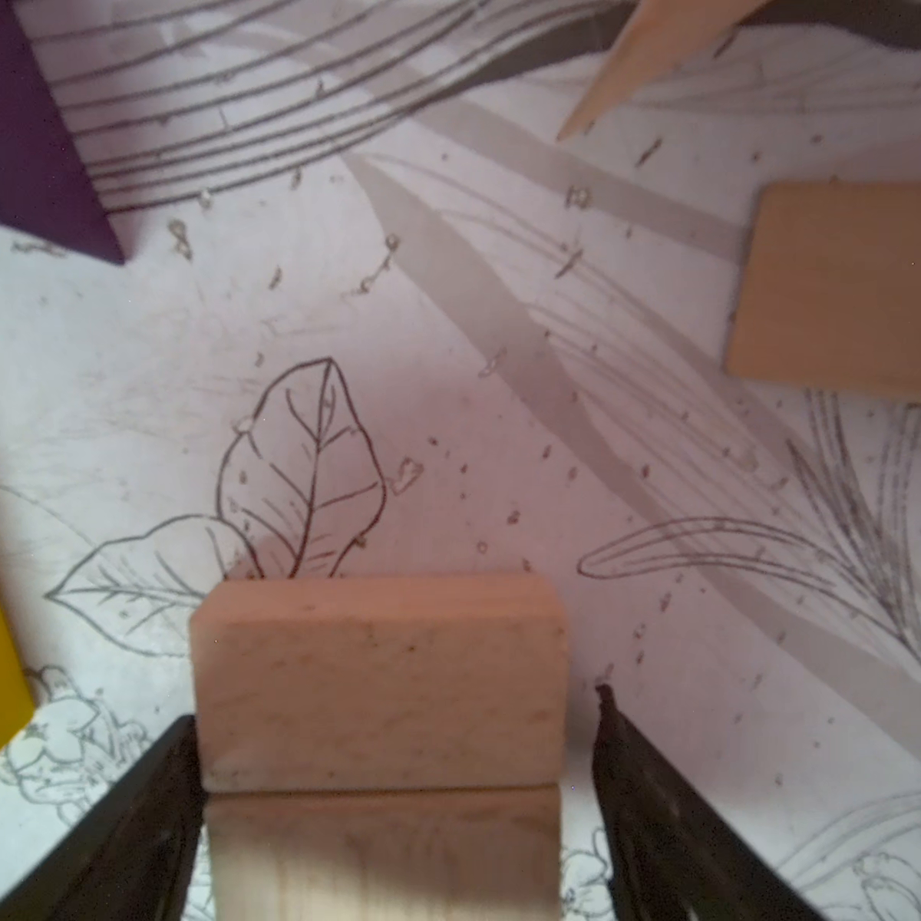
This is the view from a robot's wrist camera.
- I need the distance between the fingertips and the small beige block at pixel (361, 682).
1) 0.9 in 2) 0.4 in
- 1)
